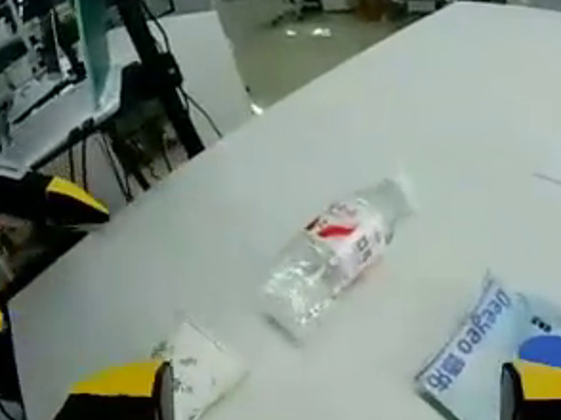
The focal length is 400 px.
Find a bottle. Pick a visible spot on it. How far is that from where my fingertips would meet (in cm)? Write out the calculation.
Where the fingertips would meet: pixel (362, 349), depth: about 12.8 cm
Bottle: pixel (342, 241), depth: about 31.7 cm
Forward = object depth - fingertip depth = 31.7 - 12.8 = 18.9 cm
Right of the fingertips: about -0.1 cm
Down from the fingertips: about -1.1 cm
Total distance = sqrt(forward^2 + right^2 + down^2) = sqrt(18.9^2 + (-0.1)^2 + (-1.1)^2) = 18.9 cm
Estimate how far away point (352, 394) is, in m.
0.262
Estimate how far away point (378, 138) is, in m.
0.516
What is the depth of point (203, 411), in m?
0.255
